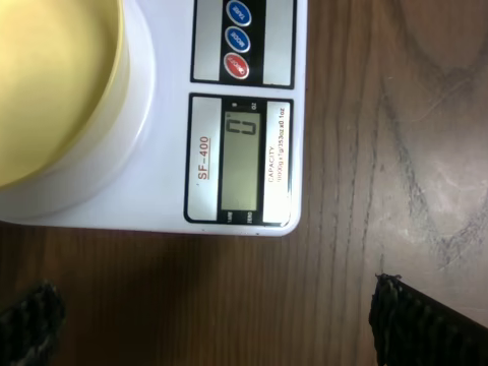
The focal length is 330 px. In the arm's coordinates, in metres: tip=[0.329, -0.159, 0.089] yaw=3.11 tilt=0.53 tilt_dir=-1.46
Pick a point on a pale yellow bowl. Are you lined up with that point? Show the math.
Pale yellow bowl: pixel (7, 66)
Spot straight below the gripper: (231, 253)
Error right in the image: about -0.108 m
Error up in the image: about 0.095 m
Image right, in the arm's axes = (cos(yaw), sin(yaw)) = (cos(3.11), sin(3.11)) = (-1.000, 0.032)
Image up, in the arm's axes = (-sin(yaw), cos(yaw)) = (-0.032, -1.000)
Move = error right * image right + error up * image up = -0.108 * (-1.000, 0.032) + 0.095 * (-0.032, -1.000) = (0.105, -0.098) m
Target = tip + move = (0.329, -0.159) + (0.105, -0.098) = (0.434, -0.257) m
Distance to move = sqrt(0.105^2 + (-0.098)^2) = 0.144 m
Lined up (within 0.02 m)? 0.144 >= 0.02, so no
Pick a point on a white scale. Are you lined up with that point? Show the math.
White scale: pixel (192, 167)
Spot straight below the gripper: (231, 253)
Error right in the image: about -0.020 m
Error up in the image: about 0.047 m
Image right, in the arm's axes = (cos(yaw), sin(yaw)) = (cos(3.11), sin(3.11)) = (-1.000, 0.032)
Image up, in the arm's axes = (-sin(yaw), cos(yaw)) = (-0.032, -1.000)
Move = error right * image right + error up * image up = -0.020 * (-1.000, 0.032) + 0.047 * (-0.032, -1.000) = (0.018, -0.048) m
Target = tip + move = (0.329, -0.159) + (0.018, -0.048) = (0.347, -0.207) m
Distance to move = sqrt(0.018^2 + (-0.048)^2) = 0.051 m
Lined up (within 0.02 m)? 0.051 >= 0.02, so no
